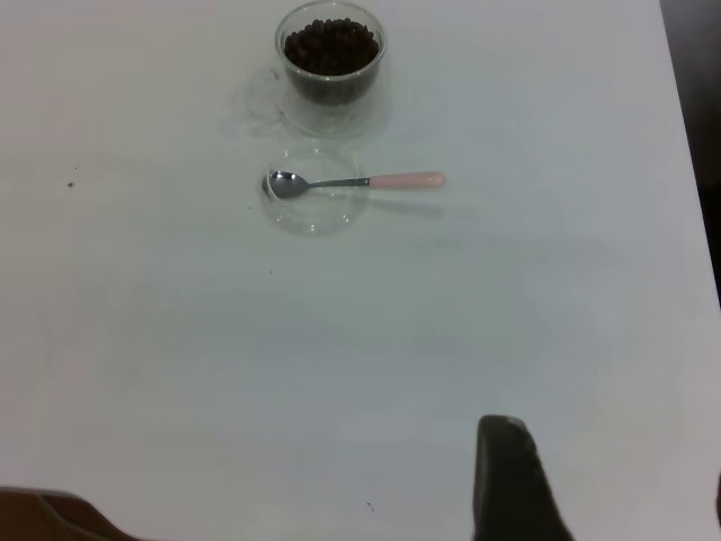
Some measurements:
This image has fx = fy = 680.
range to the surface at (684, 313) (cm): 51.1
estimated 3D distance, the surface at (241, 169) to the surface at (697, 238) (cm): 37.0
range to the surface at (241, 169) (cm): 57.3
the surface at (507, 133)-the surface at (358, 349) closer to camera: surface at (358, 349)
farther object (the surface at (611, 140) | the surface at (282, 467)): surface at (611, 140)
depth reading for the surface at (697, 238) (cm): 54.3
d(the surface at (282, 467), the surface at (684, 313)) (cm): 31.3
